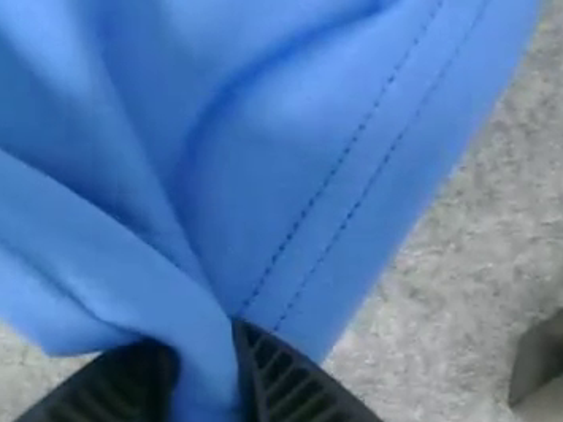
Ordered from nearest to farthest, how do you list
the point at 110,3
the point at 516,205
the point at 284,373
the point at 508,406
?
the point at 284,373
the point at 110,3
the point at 516,205
the point at 508,406

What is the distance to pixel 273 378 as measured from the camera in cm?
11.5

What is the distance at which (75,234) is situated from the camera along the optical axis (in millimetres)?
125

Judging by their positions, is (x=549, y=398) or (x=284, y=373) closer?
(x=284, y=373)

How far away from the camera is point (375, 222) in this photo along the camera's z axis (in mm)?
156

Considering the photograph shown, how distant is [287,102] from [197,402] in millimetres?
63

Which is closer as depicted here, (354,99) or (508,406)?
(354,99)

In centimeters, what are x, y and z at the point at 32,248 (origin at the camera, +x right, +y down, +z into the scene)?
(-4.3, 0.6, 12.3)

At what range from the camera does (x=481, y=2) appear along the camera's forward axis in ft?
0.467

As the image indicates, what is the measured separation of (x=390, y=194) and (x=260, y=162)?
0.029 meters

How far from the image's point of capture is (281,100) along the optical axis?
14.9 centimetres

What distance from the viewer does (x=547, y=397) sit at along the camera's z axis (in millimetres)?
179

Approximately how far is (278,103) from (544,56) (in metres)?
0.062

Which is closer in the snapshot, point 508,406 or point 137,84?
point 137,84

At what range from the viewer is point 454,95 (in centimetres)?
14.8

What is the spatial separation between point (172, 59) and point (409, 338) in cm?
9.7

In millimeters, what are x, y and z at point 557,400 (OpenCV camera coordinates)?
(68, 47, 178)

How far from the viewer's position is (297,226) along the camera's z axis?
0.155 m

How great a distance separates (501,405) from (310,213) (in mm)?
90

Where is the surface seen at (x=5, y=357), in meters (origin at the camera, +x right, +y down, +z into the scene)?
(-0.077, 0.041, 0.197)

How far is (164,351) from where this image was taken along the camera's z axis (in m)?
0.123

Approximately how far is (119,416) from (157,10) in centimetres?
8.4

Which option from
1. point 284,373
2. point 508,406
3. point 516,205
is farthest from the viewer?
point 508,406
